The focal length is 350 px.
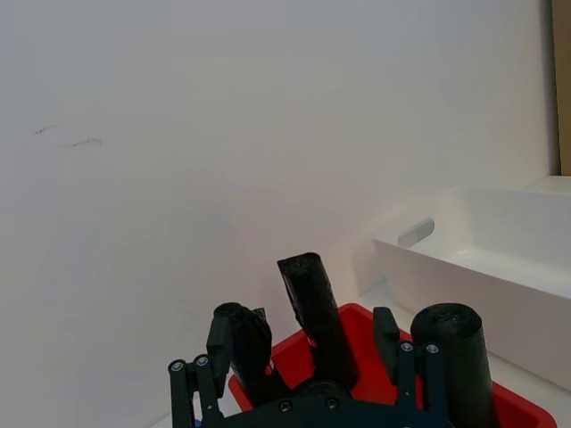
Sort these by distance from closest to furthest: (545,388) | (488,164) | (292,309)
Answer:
(545,388) → (292,309) → (488,164)

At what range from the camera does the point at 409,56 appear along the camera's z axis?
561 mm

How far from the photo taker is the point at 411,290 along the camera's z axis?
0.469 m

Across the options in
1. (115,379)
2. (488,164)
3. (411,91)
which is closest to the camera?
(115,379)

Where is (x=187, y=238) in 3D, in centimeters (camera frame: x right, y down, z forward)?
(-12.2, 3.7, 43.4)

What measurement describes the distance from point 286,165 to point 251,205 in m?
0.075

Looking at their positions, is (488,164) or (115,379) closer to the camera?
(115,379)

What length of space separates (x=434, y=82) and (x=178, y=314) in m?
0.540

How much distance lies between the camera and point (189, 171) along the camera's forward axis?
42.8 cm

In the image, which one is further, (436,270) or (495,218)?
(495,218)

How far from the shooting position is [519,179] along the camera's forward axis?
0.732 meters

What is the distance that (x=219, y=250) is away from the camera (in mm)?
454

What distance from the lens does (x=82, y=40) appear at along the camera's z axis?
36.6 cm

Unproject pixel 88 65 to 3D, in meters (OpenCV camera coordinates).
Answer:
(-0.211, -0.153, 0.371)

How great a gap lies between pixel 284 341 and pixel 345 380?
3.18 inches

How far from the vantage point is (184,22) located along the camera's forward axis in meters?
0.408

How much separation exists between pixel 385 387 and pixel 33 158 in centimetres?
44.7

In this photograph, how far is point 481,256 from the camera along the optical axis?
0.568 metres

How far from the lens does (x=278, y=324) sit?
501mm

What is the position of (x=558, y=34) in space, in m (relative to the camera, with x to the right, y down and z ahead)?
(0.523, -0.337, 0.673)

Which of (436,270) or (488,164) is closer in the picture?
(436,270)

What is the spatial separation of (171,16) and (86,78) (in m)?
0.119

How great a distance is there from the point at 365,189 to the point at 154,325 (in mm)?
354
